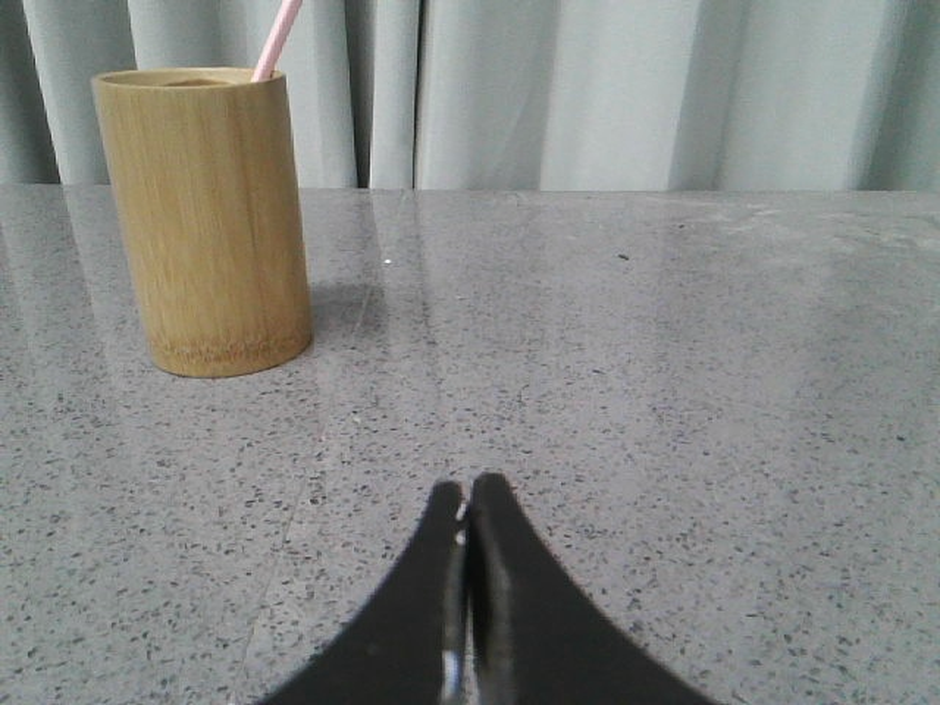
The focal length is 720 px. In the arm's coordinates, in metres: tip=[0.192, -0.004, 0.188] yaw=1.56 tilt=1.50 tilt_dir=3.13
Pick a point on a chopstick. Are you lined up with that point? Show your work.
Chopstick: at (276, 38)
Where the gripper would land if lowered straight down: below the picture
Error right in the picture ≈ -0.089 m
Error up in the picture ≈ 0.267 m
Picture right, in the arm's axes = (cos(yaw), sin(yaw)) = (cos(1.56), sin(1.56)) = (0.011, 1.000)
Picture up, in the arm's axes = (-sin(yaw), cos(yaw)) = (-1.000, 0.011)
Move = error right × picture right + error up × picture up = -0.089 × (0.011, 1.000) + 0.267 × (-1.000, 0.011) = (-0.268, -0.086) m
Target = tip + move = (0.192, -0.004) + (-0.268, -0.086) = (-0.076, -0.090) m
Distance to move = √((-0.268)² + (-0.086)²) = 0.281 m
Lined up (within 0.02 m)? 0.281 ≥ 0.02, so no
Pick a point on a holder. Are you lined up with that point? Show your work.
Holder: at (207, 221)
Where the gripper would land if lowered straight down: below the picture
Error right in the picture ≈ -0.111 m
Error up in the picture ≈ 0.200 m
Picture right, in the arm's axes = (cos(yaw), sin(yaw)) = (cos(1.56), sin(1.56)) = (0.011, 1.000)
Picture up, in the arm's axes = (-sin(yaw), cos(yaw)) = (-1.000, 0.011)
Move = error right × picture right + error up × picture up = -0.111 × (0.011, 1.000) + 0.200 × (-1.000, 0.011) = (-0.201, -0.109) m
Target = tip + move = (0.192, -0.004) + (-0.201, -0.109) = (-0.009, -0.113) m
Distance to move = √((-0.201)² + (-0.109)²) = 0.229 m
Lined up (within 0.02 m)? 0.229 ≥ 0.02, so no
